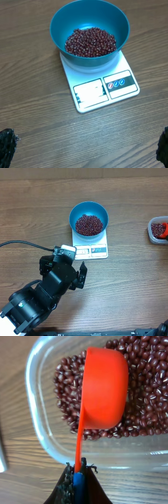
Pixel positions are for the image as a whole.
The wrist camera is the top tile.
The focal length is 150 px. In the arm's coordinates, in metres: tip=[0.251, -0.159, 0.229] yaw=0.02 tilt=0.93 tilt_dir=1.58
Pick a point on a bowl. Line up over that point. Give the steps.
Bowl: at (89, 31)
Where the gripper would land: (86, 154)
Offset right in the picture ≈ 0.002 m
Offset up in the picture ≈ 0.280 m
Picture right, in the arm's axes = (cos(yaw), sin(yaw)) = (cos(0.02), sin(0.02)) = (1.000, 0.020)
Picture up, in the arm's axes = (-sin(yaw), cos(yaw)) = (-0.020, 1.000)
Move = offset right · picture right + offset up · picture up = 0.002 · (1.000, 0.020) + 0.280 · (-0.020, 1.000) = (-0.004, 0.280) m
New position = tip + move = (0.251, -0.159) + (-0.004, 0.280) = (0.247, 0.121) m
Distance to move = √((-0.004)² + 0.280²) = 0.280 m
Lined up before the move (within 0.02 m)? 0.280 ≥ 0.02, so no
